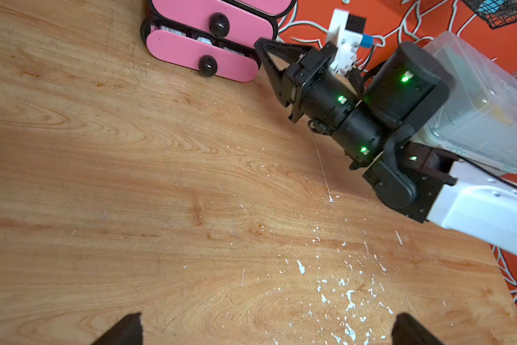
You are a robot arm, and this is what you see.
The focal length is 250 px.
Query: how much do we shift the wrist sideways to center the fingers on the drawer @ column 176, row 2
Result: 0.116 metres left.
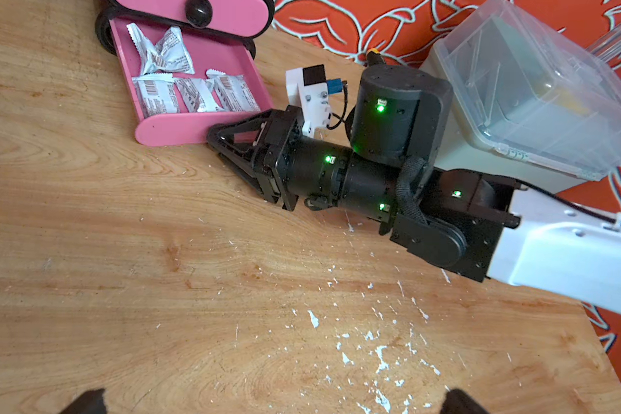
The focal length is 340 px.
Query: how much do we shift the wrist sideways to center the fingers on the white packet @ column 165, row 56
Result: 0.122 metres left.
